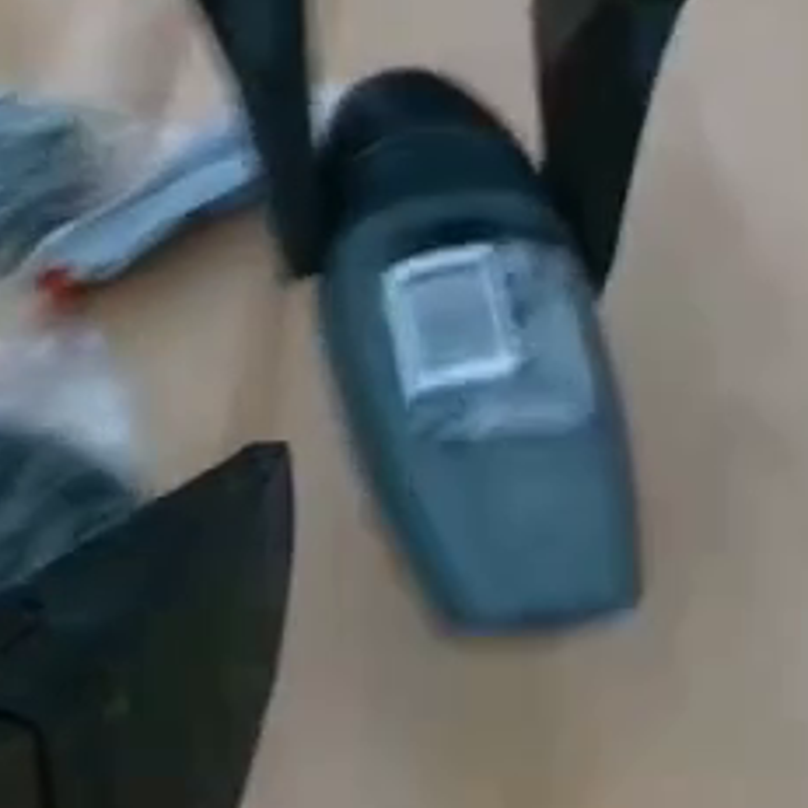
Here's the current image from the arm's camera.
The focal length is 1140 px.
To grasp the bottle @ [466, 390], what opening width is needed (cm)? Round it. Just the number.
Answer: 4
What depth does the camera see the bottle @ [466, 390] at (cm)? Round it. Just the number.
Answer: 15
